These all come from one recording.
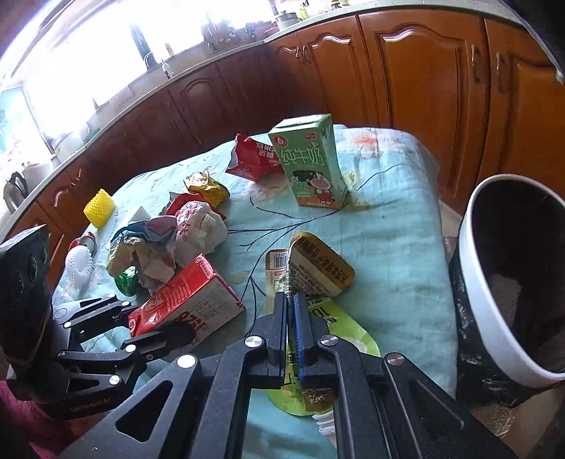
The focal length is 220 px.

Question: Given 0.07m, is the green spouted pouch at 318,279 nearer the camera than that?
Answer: nope

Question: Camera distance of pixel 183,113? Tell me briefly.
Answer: Maybe 1.139m.

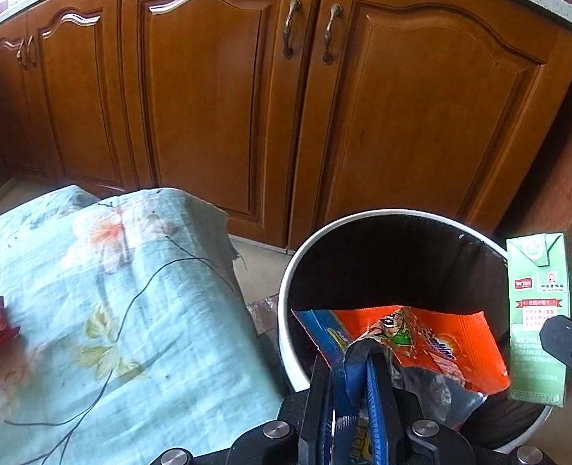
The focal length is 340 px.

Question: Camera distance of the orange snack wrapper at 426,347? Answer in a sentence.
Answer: That's 0.112m.

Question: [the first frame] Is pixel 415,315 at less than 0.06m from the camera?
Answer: nope

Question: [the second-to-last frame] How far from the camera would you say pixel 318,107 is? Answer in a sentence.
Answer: Its depth is about 1.069m.

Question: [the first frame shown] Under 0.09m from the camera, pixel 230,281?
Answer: nope

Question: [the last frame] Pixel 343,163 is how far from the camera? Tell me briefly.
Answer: About 0.672m.

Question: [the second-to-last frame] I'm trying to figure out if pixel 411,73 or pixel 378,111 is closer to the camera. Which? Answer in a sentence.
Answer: Pixel 411,73 is closer.

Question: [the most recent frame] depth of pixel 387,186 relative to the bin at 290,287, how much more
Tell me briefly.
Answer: 0.462m.

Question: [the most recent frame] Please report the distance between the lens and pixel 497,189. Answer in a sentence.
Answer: The camera is 0.578m from pixel 497,189.

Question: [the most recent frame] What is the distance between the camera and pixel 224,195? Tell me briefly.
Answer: 0.829m.

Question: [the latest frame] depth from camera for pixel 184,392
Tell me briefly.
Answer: Close to 0.171m.

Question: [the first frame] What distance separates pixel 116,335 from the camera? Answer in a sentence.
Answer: Its depth is about 0.182m.

